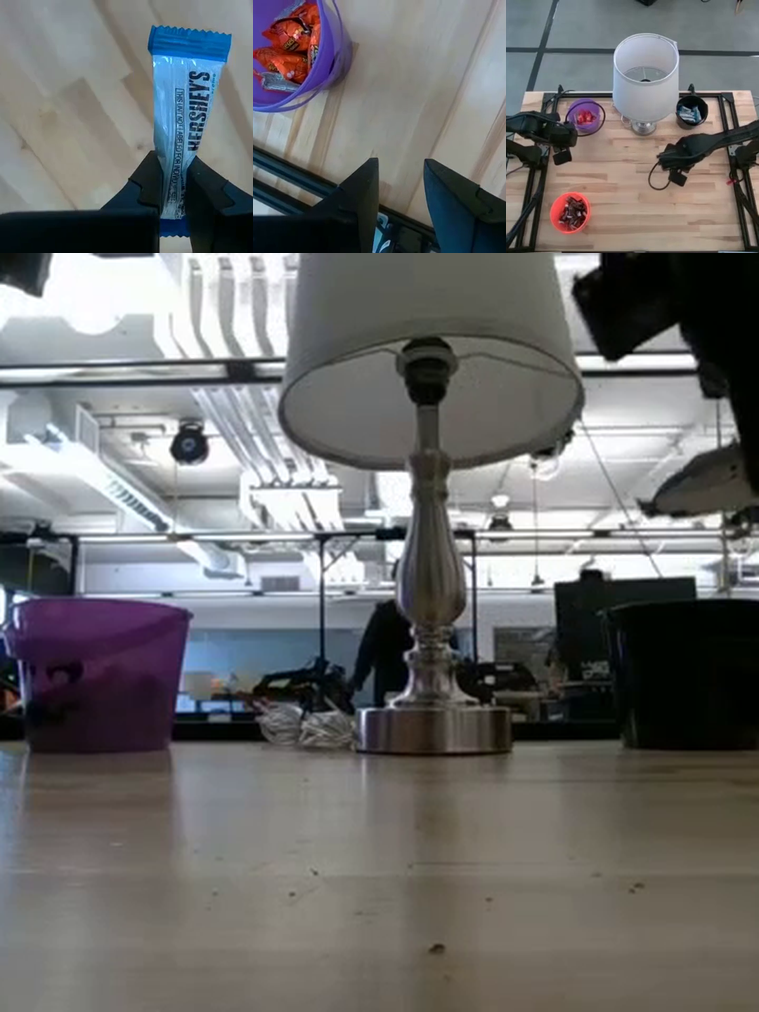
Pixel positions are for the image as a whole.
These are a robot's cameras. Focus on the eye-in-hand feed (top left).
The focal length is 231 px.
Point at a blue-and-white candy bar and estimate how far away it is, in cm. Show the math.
Pixel: (186, 113)
Endpoints: (166, 236), (191, 29)
Size in the image = √((191 − 166)² + (236 − 29)²) = 209 px
Physical size ≈ 8.0 cm
Distance = focal length × physical size ÷ size in the image = 231 × 8.0 ÷ 209 = 8.8 cm
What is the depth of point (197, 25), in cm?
21.9
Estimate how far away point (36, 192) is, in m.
0.26
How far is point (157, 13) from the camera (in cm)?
21.2
